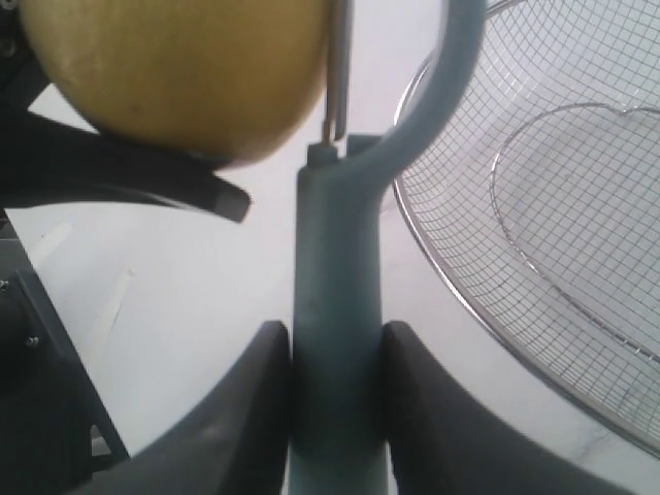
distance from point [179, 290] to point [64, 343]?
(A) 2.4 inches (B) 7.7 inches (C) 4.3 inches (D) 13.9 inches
(C) 4.3 inches
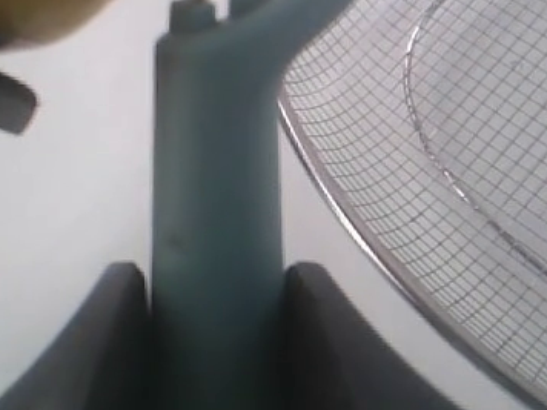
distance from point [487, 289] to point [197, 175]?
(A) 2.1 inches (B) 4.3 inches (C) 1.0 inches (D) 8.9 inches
(D) 8.9 inches
